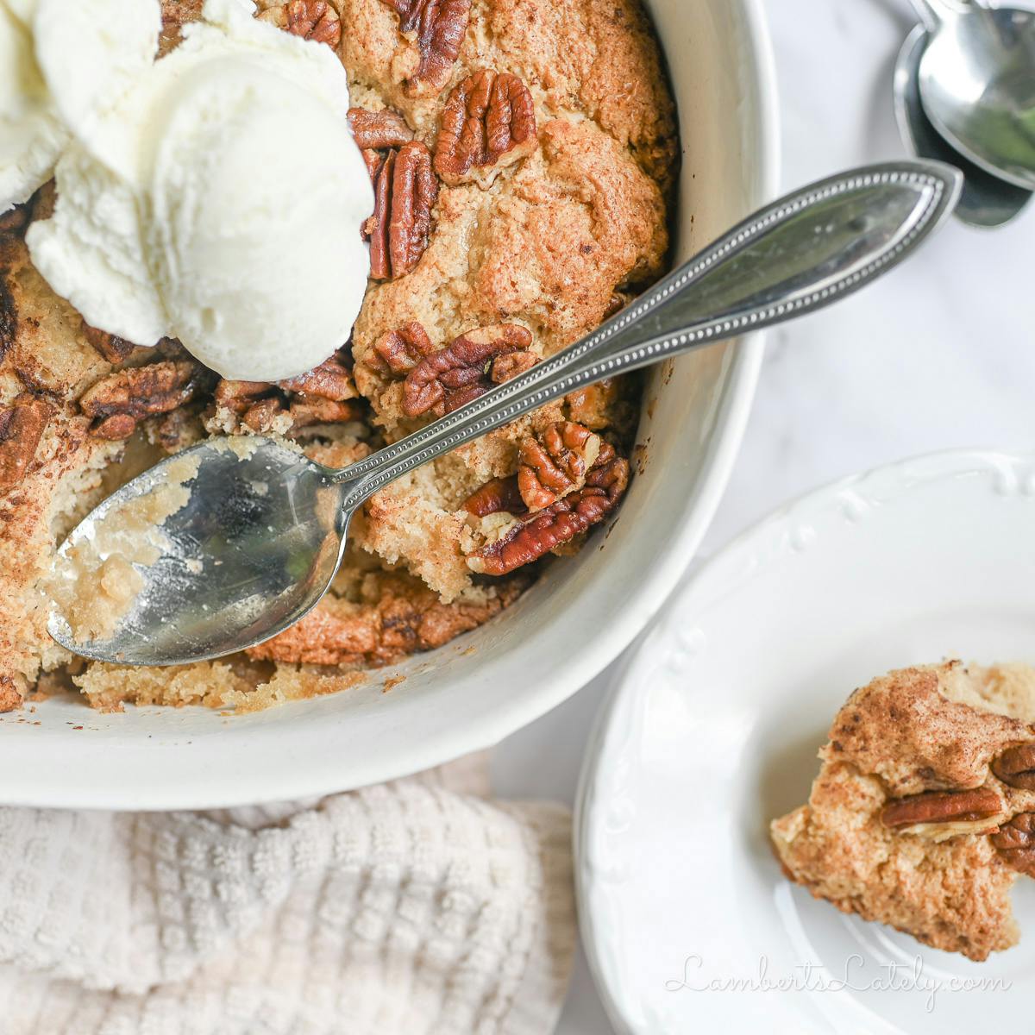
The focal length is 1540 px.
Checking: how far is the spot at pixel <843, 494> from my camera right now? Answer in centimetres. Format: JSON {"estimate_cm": 37.2}
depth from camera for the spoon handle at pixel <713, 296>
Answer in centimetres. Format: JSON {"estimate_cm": 28.7}
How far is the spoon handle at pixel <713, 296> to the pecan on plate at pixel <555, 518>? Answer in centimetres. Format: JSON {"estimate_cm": 6.0}
